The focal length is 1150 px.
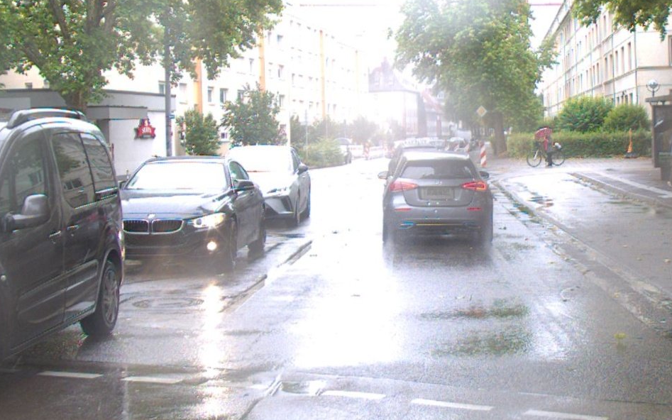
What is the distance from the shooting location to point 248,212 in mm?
14674

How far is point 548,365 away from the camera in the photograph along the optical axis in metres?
7.93

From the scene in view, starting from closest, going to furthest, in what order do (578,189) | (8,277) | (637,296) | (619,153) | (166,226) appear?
(8,277) < (637,296) < (166,226) < (578,189) < (619,153)

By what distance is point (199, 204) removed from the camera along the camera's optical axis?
14.3 meters

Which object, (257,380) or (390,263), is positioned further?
(390,263)

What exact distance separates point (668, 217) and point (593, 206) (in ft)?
15.1

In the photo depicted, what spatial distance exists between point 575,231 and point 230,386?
13.2 m

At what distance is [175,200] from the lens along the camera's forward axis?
14352 millimetres

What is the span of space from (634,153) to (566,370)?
170 ft

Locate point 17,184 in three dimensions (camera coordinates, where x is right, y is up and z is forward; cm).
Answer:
(-214, 17, 794)

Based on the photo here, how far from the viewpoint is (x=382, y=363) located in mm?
8021

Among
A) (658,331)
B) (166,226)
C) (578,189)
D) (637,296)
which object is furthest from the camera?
(578,189)

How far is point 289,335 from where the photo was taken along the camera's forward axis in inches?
366

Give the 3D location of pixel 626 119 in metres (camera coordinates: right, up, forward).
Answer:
(15.50, 4.58, 60.07)

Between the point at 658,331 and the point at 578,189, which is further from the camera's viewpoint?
the point at 578,189

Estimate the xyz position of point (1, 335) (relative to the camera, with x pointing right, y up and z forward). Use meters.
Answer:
(-2.05, -0.73, 7.32)

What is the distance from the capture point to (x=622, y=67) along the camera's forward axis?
7385 cm

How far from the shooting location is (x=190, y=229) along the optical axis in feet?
47.1

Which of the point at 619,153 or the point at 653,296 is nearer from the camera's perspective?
the point at 653,296

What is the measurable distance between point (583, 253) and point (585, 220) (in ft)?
20.6

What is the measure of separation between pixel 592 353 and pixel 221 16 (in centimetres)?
3657

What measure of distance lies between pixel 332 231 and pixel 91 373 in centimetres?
1270

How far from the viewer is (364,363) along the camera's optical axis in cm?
815
